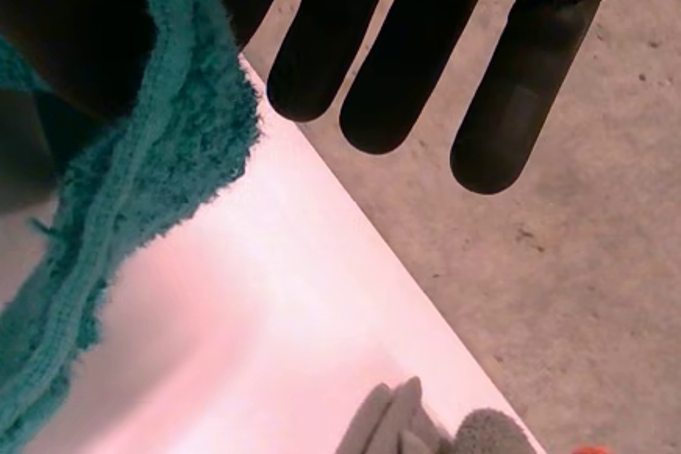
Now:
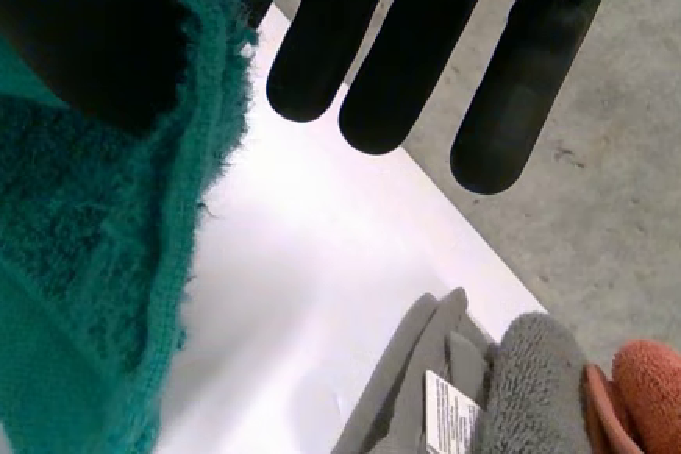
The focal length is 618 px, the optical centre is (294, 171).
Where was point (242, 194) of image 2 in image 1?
[201, 275]
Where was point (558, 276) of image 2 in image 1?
[512, 357]
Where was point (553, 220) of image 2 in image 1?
[510, 301]
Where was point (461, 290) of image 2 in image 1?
[416, 380]
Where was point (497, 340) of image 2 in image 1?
[450, 437]
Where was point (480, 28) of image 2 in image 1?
[449, 106]
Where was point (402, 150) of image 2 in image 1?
[365, 219]
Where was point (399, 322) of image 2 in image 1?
[352, 416]
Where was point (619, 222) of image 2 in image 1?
[574, 307]
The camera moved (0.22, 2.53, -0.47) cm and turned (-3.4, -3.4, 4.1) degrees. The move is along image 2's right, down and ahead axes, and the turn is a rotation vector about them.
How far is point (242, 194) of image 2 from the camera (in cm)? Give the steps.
In image 1: (201, 275)
Lens distortion: small
Without the rotation = (201, 275) rotated by (3.4, 3.4, -4.1) degrees = (245, 242)
Parallax in y = 242 - 194 = 48 px
Pixels from centre = 242 - 171 = 71 px
Depth = (focal length * move down - pixels from centre * move ahead) / parallax = (618 * 2.53 - 71 * (-0.47)) / 48 = (1563.54 - (-33.37)) / 48 = 1596.91 / 48 = 33.3 cm
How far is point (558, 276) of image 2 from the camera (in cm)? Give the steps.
In image 1: (512, 357)
Lens distortion: small
Without the rotation = (512, 357) rotated by (3.4, 3.4, -4.1) degrees = (562, 304)
Parallax in y = 304 - 276 = 28 px
Pixels from centre = 304 - 171 = 133 px
Depth = (focal length * move down - pixels from centre * move ahead) / parallax = (618 * 2.53 - 133 * (-0.47)) / 28 = (1563.54 - (-62.51)) / 28 = 1626.05 / 28 = 58.1 cm
